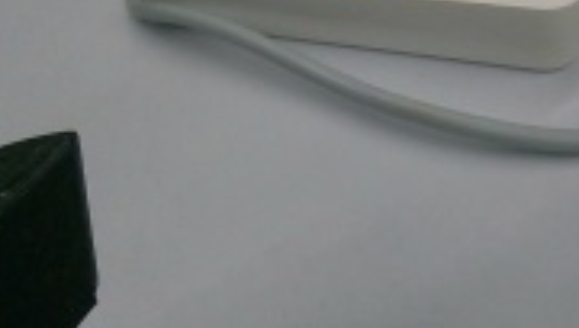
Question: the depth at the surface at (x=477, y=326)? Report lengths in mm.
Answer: 178 mm

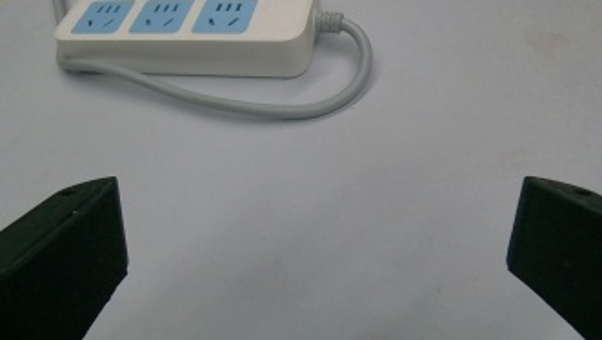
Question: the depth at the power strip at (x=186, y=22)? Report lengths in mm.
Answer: 237 mm

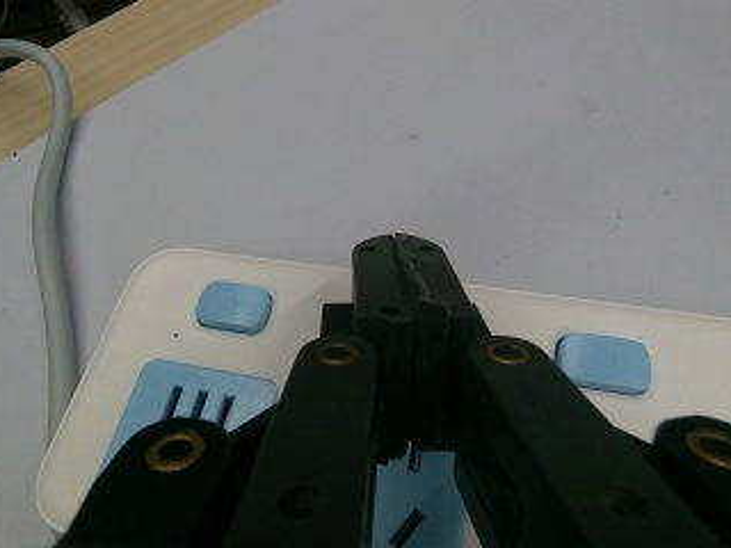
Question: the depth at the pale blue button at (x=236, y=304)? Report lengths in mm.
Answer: 119 mm

